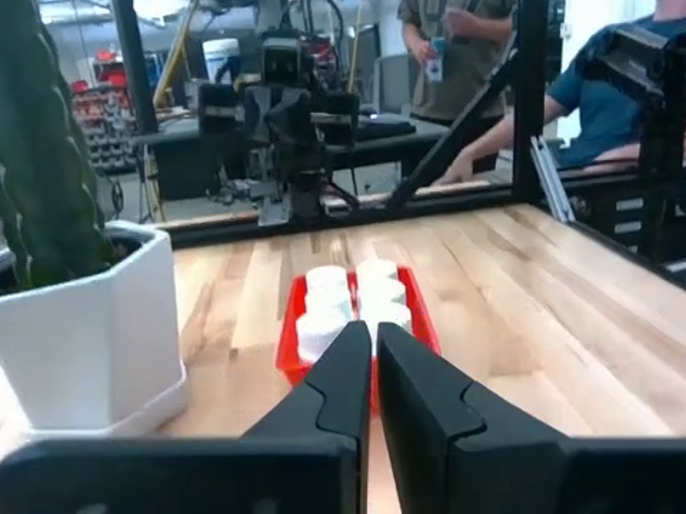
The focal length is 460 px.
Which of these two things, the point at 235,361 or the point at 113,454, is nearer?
the point at 113,454

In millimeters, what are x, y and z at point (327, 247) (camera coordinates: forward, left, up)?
(503, 17, 10)

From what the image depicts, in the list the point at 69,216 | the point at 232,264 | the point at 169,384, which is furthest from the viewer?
the point at 232,264

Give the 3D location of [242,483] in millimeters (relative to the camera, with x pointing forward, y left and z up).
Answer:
(34, 8, -17)

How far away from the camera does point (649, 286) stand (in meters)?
0.38

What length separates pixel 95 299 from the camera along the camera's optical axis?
288 millimetres

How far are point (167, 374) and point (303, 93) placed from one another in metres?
0.34

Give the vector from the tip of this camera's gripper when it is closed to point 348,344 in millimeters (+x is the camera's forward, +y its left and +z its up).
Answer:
(-19, 6, 3)

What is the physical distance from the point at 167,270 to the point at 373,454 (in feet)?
0.64

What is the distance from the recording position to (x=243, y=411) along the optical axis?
0.30 meters

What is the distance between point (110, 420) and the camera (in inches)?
12.15

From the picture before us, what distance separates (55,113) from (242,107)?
0.28 m

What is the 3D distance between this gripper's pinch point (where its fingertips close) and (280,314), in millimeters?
297

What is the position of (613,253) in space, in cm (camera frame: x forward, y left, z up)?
(43.0, -24.9, 0.3)

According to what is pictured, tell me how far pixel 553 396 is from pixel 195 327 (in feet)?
0.92

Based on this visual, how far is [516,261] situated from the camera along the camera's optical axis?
436mm

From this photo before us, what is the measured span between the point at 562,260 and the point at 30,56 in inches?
16.98

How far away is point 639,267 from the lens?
405 millimetres

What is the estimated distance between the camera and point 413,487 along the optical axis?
0.07 meters

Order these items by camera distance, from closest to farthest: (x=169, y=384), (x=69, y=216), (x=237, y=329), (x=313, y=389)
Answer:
1. (x=313, y=389)
2. (x=69, y=216)
3. (x=169, y=384)
4. (x=237, y=329)

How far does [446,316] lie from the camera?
373 mm

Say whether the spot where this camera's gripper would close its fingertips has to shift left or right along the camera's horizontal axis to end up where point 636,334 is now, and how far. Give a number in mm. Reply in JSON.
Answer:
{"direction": "right", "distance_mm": 200}

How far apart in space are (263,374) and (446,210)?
33.3cm

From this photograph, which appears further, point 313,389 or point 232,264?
point 232,264

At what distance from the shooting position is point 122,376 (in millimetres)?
310

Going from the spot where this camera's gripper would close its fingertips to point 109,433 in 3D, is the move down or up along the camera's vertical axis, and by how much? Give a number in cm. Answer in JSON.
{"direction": "down", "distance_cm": 9.6}

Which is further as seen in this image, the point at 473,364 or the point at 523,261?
the point at 523,261
